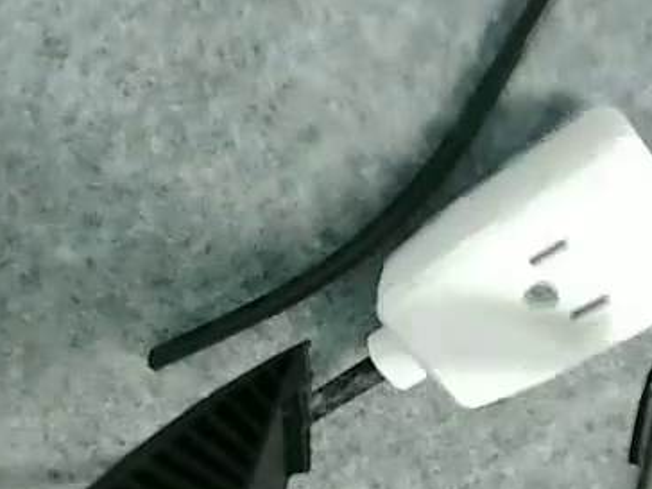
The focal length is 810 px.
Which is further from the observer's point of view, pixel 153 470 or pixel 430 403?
pixel 430 403

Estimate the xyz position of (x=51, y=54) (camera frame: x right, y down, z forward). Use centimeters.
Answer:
(-4.5, -3.1, 13.4)

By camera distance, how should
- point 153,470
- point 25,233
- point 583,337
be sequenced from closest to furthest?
point 153,470
point 583,337
point 25,233

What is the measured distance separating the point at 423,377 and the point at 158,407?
0.054 metres

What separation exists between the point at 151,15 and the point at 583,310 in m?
0.082

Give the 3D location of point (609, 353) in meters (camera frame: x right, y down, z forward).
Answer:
(0.053, 0.021, 0.150)

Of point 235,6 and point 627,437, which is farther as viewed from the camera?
point 627,437

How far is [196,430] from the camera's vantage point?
0.350 ft

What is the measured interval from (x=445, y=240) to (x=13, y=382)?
0.091 metres

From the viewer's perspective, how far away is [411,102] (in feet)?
0.438

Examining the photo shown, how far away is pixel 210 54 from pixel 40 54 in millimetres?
28

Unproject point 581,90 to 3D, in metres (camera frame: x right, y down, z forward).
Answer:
(0.042, -0.025, 0.131)

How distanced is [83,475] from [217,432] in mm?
73

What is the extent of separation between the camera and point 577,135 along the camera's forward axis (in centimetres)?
11.8

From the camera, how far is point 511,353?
12.7cm

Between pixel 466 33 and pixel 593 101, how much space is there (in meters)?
0.024

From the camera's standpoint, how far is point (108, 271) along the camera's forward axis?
0.488 feet

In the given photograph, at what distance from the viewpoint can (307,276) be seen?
146 millimetres

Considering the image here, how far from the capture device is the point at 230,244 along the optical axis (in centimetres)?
14.5

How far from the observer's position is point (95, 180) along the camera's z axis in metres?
0.142

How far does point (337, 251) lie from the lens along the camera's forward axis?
0.473 ft

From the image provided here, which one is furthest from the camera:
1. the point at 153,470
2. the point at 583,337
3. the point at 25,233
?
the point at 25,233

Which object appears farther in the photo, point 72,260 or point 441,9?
point 72,260
